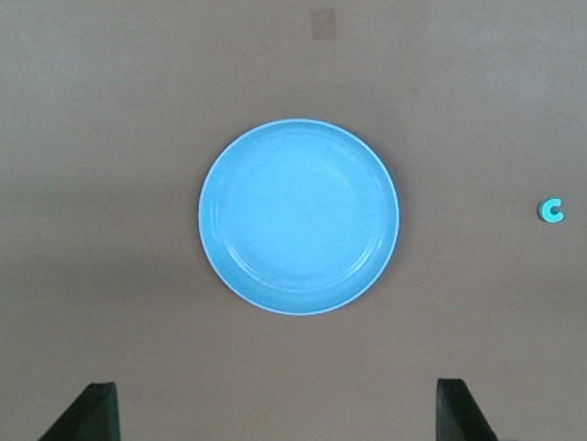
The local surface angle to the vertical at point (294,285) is 68°.
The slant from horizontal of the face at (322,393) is 0°.
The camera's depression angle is 78°.
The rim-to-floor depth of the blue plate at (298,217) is 1.9 cm.
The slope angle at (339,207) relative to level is 2°.
